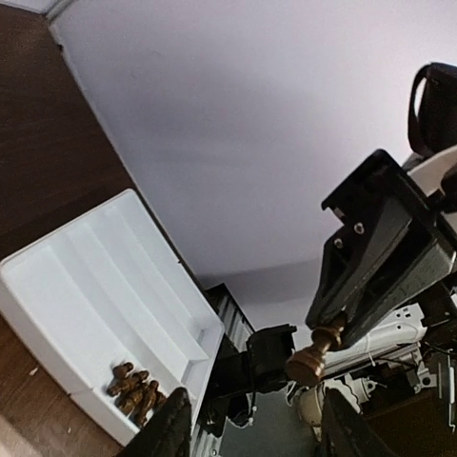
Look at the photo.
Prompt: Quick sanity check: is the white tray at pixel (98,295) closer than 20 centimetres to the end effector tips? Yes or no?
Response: no

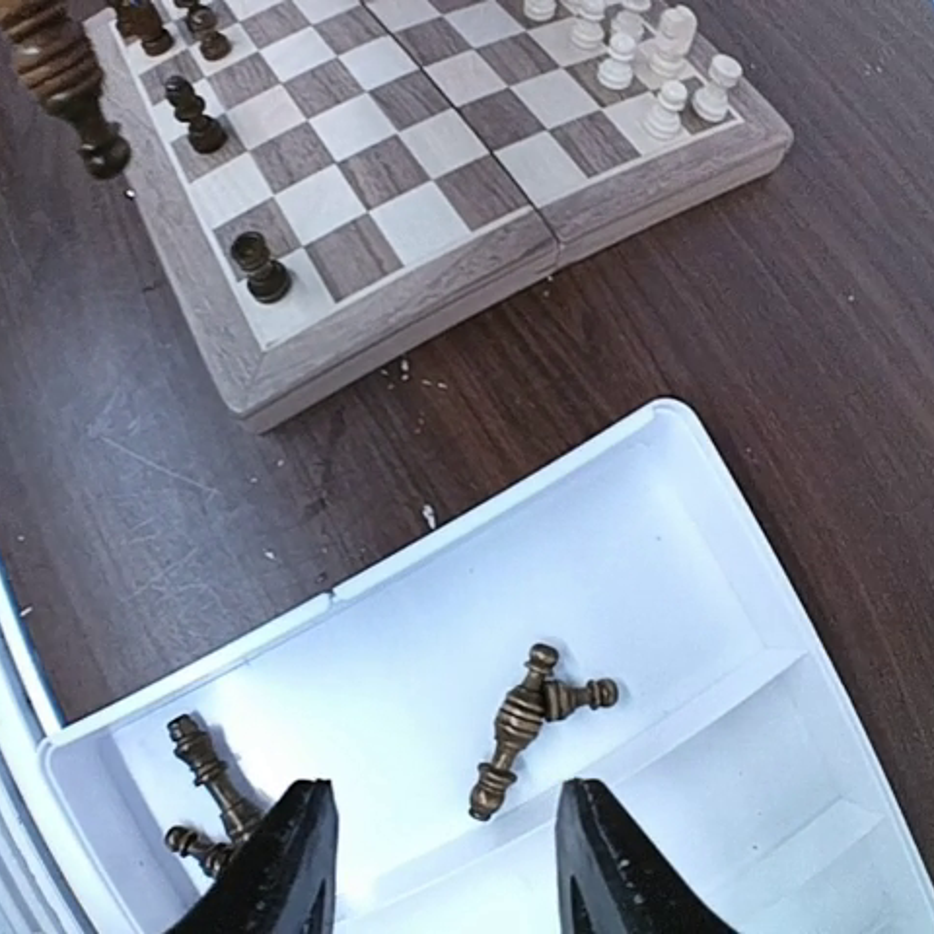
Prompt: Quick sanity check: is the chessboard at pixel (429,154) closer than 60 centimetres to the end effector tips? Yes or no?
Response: yes

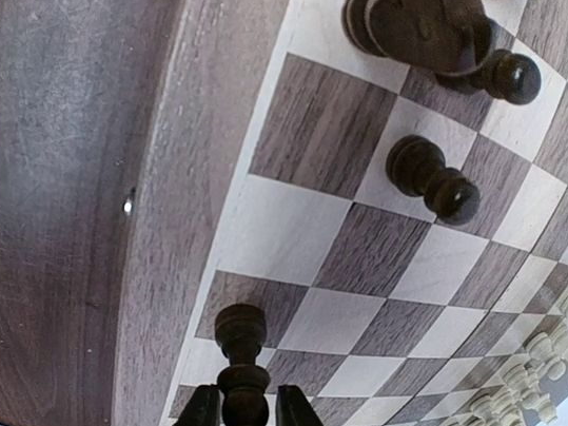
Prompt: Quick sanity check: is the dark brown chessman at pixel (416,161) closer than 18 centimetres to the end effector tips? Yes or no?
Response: yes

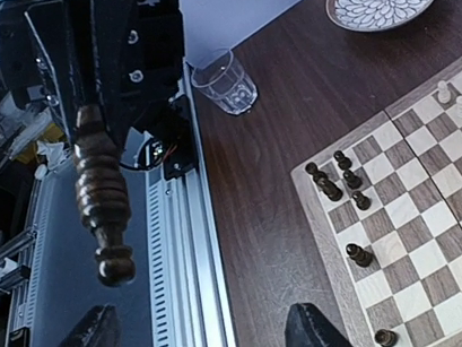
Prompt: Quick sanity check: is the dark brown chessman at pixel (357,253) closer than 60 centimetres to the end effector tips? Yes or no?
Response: yes

